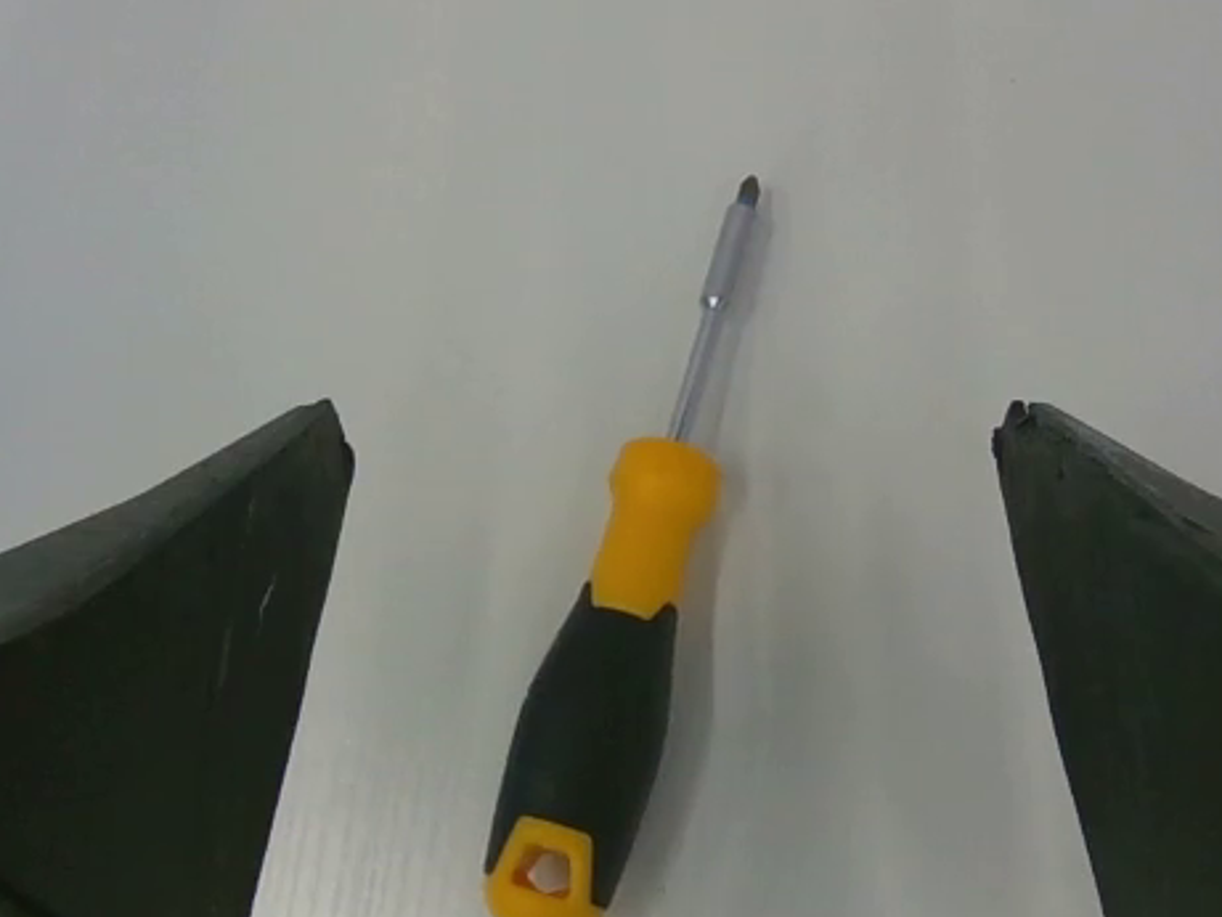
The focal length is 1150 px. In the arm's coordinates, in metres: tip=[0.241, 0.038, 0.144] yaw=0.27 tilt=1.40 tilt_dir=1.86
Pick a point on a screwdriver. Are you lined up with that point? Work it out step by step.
Screwdriver: pixel (613, 679)
Spot straight below the gripper: (730, 654)
Error right in the image ~ -0.024 m
Error up in the image ~ -0.010 m
Image right, in the arm's axes = (cos(yaw), sin(yaw)) = (cos(0.27), sin(0.27)) = (0.964, 0.267)
Image up, in the arm's axes = (-sin(yaw), cos(yaw)) = (-0.267, 0.964)
Move = error right * image right + error up * image up = -0.024 * (0.964, 0.267) + (-0.010) * (-0.267, 0.964) = (-0.020, -0.016) m
Goal = tip + move = (0.241, 0.038) + (-0.020, -0.016) = (0.221, 0.022) m
Distance to move = sqrt((-0.020)**2 + (-0.016)**2) = 0.026 m
Lined up (within 0.02 m)? 0.026 >= 0.02, so no
